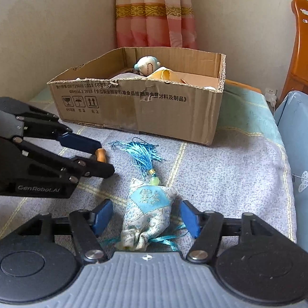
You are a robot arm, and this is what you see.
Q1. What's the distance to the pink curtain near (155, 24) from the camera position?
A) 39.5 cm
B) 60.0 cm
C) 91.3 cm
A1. B)

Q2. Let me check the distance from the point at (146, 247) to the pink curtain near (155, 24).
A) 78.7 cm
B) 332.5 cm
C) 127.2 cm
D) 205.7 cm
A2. A)

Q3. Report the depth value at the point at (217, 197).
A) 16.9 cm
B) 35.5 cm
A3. A)

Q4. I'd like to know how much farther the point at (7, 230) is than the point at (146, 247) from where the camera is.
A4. 2.2 cm

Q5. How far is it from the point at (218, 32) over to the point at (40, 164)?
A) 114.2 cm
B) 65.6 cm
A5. A)

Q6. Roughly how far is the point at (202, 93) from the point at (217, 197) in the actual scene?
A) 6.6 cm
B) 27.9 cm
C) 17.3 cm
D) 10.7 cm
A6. D)

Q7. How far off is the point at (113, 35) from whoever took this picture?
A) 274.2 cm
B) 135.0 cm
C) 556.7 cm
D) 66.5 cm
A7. D)

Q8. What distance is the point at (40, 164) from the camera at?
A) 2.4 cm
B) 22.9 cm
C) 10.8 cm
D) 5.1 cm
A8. C)

